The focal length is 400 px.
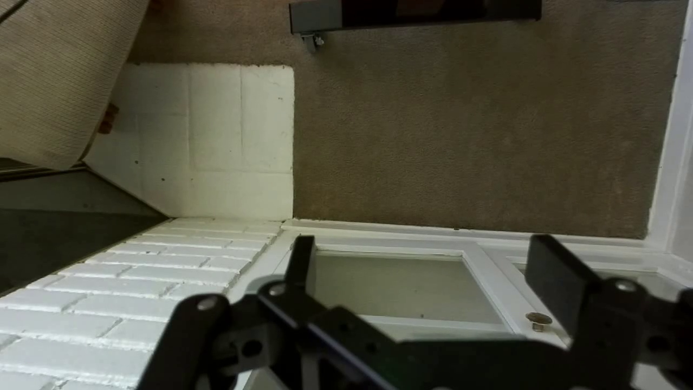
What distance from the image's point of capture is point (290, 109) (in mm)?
1065

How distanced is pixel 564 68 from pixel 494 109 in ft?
0.632

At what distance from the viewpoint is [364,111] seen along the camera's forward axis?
41.35 inches

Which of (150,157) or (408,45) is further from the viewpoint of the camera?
(150,157)

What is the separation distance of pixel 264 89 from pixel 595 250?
0.982 meters

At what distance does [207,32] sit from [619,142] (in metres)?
1.115

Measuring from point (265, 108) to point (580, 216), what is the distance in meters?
0.909

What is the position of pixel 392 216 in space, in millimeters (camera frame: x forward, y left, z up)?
(1104, -128, -60)

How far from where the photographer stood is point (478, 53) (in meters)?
1.001

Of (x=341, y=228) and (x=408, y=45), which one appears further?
(x=341, y=228)

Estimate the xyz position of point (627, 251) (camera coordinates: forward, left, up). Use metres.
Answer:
(1.068, -0.759, -0.152)

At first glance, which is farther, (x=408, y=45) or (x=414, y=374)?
(x=408, y=45)

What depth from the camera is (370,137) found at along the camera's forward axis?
106.2cm

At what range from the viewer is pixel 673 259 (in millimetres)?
1035

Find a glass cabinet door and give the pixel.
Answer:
(400,287)

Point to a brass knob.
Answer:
(539, 319)

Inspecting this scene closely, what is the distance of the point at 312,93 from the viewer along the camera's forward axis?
1.053 m

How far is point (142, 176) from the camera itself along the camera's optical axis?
113.3 centimetres

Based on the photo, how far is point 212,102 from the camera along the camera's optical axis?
1079 mm
